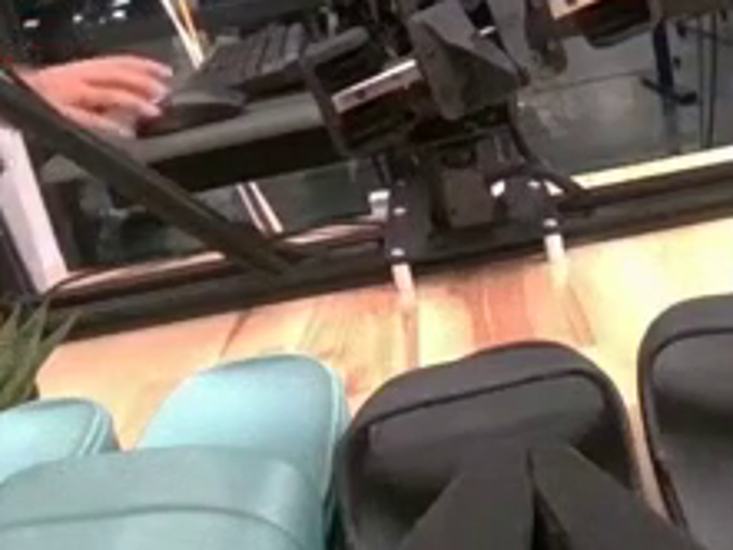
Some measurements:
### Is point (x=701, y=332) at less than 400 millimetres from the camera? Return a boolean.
True

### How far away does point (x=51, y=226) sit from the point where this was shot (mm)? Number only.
902

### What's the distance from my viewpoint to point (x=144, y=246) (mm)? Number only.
923

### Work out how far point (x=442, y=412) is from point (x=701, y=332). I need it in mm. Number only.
83

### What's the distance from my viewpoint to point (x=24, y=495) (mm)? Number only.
314

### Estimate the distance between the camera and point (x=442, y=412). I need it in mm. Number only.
319

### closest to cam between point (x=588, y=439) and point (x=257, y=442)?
point (x=588, y=439)

